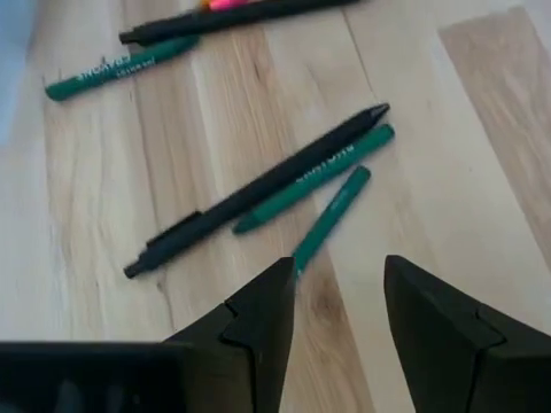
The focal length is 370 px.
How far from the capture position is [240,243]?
0.570ft

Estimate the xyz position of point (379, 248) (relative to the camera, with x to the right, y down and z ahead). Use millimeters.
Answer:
(46, 19, 162)

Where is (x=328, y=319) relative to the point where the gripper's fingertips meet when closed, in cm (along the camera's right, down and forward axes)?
(0.3, 2.8, 4.9)

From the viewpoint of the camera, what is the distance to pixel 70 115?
214 mm

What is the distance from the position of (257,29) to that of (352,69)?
6.0 centimetres

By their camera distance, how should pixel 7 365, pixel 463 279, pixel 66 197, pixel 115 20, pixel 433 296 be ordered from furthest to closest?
pixel 115 20, pixel 66 197, pixel 463 279, pixel 433 296, pixel 7 365

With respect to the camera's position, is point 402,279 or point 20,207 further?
point 20,207

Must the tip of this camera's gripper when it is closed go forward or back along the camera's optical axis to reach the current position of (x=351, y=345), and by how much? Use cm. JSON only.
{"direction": "forward", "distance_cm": 4.4}

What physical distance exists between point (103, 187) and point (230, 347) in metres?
0.162

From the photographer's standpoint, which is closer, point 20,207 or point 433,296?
point 433,296

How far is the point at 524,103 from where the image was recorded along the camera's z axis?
16.9cm

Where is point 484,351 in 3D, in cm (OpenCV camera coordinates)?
(3.2, 2.3, 5.4)

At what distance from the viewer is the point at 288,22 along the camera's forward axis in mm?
208

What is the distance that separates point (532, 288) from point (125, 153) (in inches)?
7.95

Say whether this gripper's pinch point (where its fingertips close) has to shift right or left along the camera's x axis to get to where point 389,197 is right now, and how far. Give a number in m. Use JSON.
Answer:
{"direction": "right", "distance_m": 0.033}

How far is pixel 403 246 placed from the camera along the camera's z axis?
0.160m

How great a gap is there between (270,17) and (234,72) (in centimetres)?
3.9

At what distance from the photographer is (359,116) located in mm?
175

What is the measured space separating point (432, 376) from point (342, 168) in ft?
0.371

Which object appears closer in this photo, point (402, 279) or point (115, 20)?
point (402, 279)

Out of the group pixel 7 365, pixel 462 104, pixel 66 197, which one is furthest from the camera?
pixel 66 197

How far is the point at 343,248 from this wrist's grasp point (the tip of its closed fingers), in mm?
58

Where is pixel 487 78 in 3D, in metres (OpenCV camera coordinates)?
(0.106, -0.064, 0.177)

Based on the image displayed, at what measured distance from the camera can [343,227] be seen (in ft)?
0.549

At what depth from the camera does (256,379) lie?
0.061 meters

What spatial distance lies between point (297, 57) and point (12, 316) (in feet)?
0.620

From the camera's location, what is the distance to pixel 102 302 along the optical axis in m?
0.178
